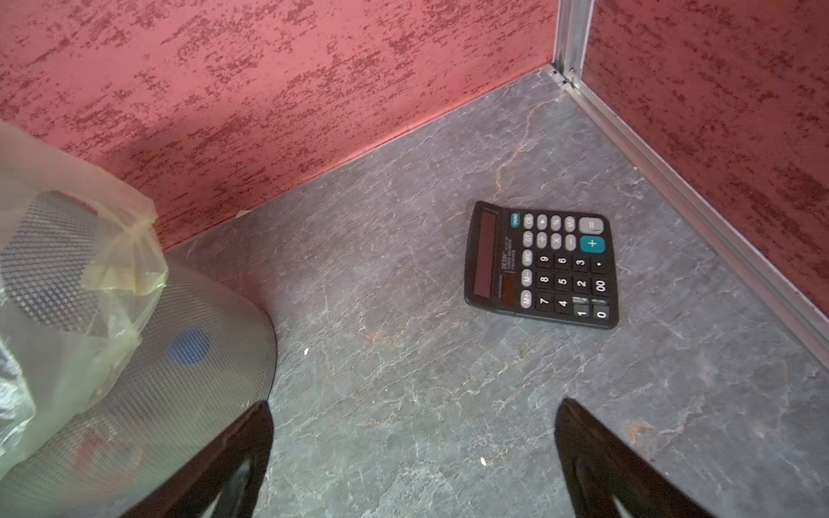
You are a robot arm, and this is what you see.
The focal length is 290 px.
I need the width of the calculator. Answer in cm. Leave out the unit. 14.7
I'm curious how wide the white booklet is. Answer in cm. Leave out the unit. no white booklet in this image
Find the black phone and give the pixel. not in this picture
